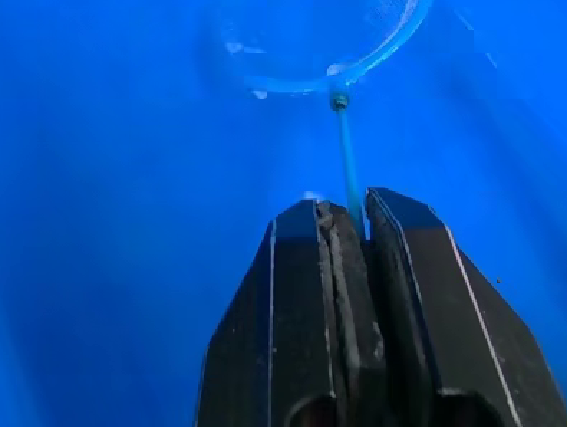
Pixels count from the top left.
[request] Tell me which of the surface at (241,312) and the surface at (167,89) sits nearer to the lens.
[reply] The surface at (241,312).
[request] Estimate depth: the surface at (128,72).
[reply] 16.3 centimetres.
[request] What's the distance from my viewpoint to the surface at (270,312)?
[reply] 6.5 centimetres.
